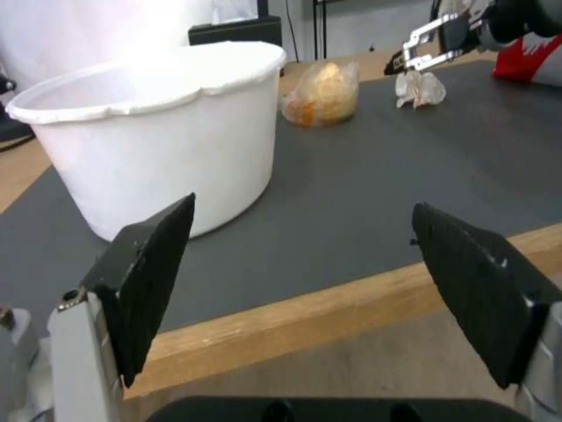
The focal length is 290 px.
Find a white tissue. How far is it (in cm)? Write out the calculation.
Position in the image: (420, 88)
Opposite edges: (395, 89), (445, 89)
Size in the image = 445 - 395 = 50 px
True size ≈ 6.9 cm
Depth = focal length · true size / size in the image = 290 · 6.9 / 50 = 40.0 cm
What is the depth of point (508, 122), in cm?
34.3
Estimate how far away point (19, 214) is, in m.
0.29
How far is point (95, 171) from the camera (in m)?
0.19
